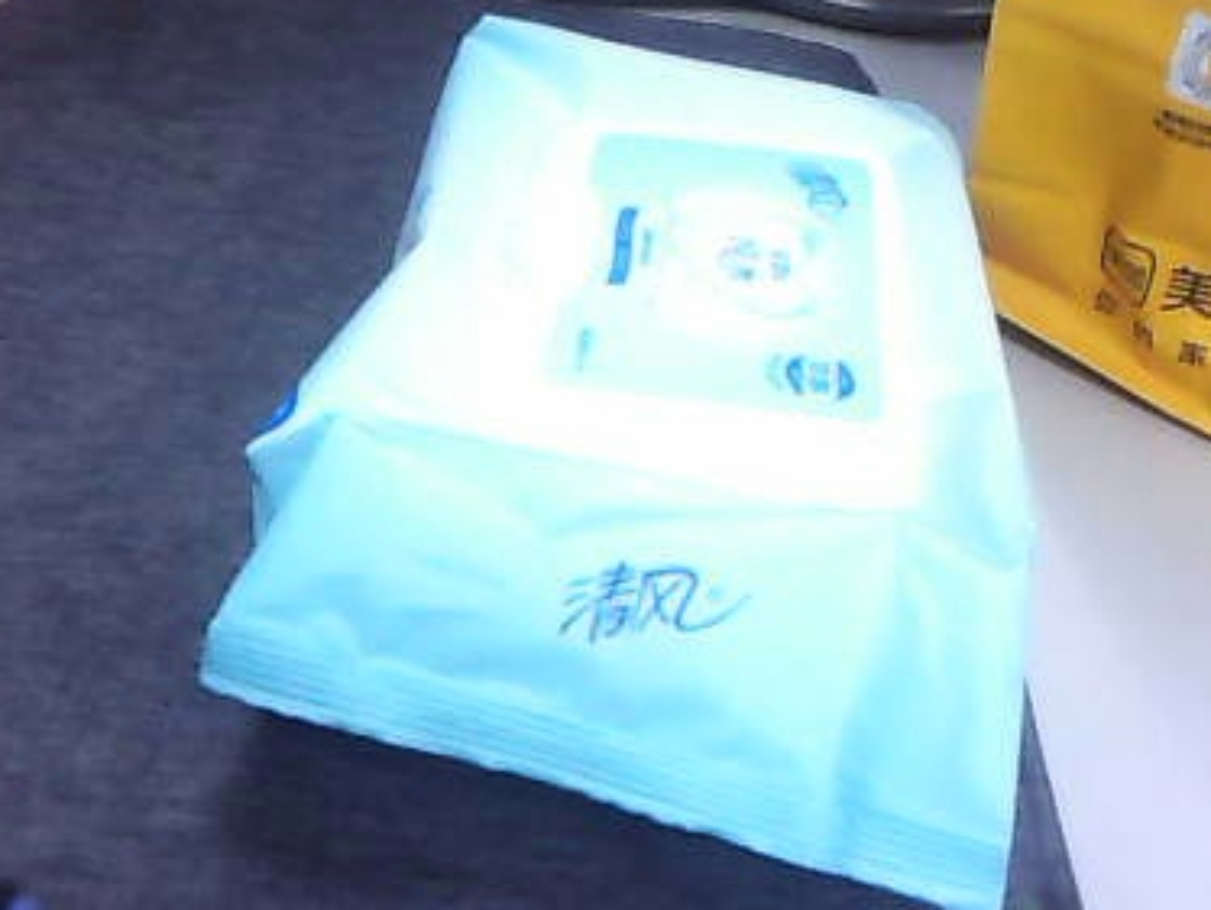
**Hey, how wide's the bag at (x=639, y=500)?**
4.7 inches

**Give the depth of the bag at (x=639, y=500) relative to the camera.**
8.8 inches

